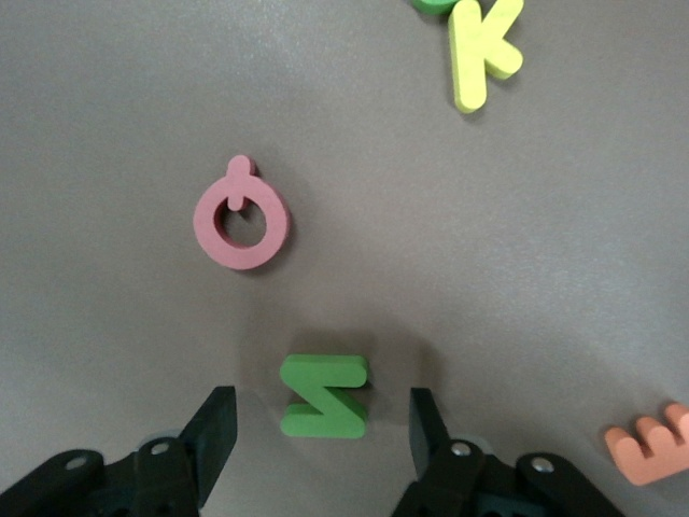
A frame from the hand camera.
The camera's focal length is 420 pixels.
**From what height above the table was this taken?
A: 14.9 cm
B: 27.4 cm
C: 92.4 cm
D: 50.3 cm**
A

